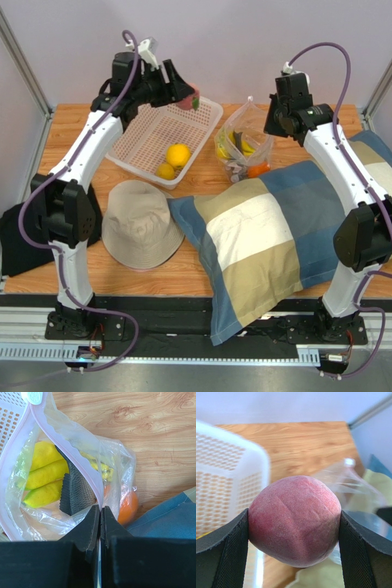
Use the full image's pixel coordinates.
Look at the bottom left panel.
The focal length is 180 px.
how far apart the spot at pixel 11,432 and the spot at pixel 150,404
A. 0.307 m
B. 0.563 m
A. 0.307 m
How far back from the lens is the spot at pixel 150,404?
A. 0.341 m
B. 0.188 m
A. 0.341 m
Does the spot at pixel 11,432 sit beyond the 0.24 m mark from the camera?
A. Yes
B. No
A. Yes
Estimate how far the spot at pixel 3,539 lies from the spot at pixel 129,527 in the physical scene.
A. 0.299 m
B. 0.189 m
A. 0.299 m
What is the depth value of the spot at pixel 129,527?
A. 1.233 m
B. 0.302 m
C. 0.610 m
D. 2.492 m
B. 0.302 m
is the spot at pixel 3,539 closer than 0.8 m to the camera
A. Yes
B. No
A. Yes
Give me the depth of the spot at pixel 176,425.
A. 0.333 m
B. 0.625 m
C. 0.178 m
A. 0.333 m
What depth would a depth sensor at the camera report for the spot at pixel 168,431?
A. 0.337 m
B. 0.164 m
A. 0.337 m
